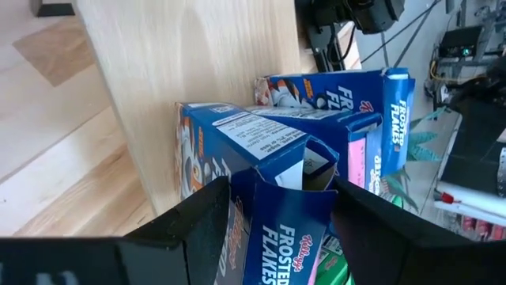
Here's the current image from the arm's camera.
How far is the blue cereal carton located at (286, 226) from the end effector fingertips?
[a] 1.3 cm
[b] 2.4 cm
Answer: [b]
